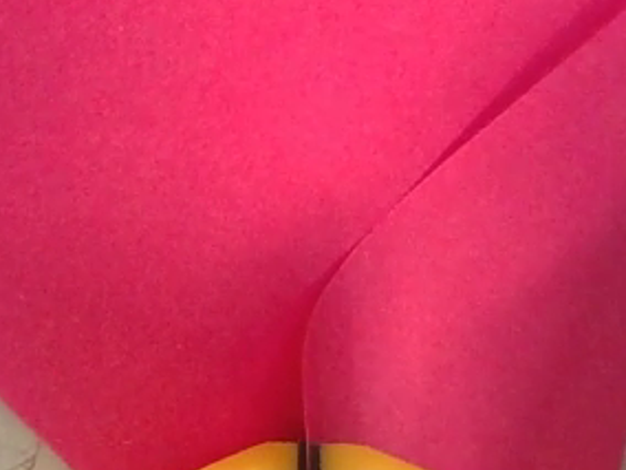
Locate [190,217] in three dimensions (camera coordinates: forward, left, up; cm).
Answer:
(8.4, 1.2, 0.2)

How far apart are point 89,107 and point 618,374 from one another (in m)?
0.076

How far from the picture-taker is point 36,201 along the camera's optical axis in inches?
3.06

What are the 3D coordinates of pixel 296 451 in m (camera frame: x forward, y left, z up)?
(0.088, 0.002, -0.021)

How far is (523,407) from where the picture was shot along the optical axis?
4.22 inches

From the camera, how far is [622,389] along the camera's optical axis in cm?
11.5

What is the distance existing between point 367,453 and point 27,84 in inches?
1.90

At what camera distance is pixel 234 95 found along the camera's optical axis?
0.273 feet

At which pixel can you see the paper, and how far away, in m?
(164, 31), 0.079 m

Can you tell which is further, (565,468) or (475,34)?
(565,468)

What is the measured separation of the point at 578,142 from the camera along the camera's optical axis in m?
0.103

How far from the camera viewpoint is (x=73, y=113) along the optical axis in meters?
0.077

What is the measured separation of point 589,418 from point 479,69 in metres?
0.049

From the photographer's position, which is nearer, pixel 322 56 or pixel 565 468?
pixel 322 56

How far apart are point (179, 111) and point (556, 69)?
4.5 cm

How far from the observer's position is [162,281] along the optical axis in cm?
8.4

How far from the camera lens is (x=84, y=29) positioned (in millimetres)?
76
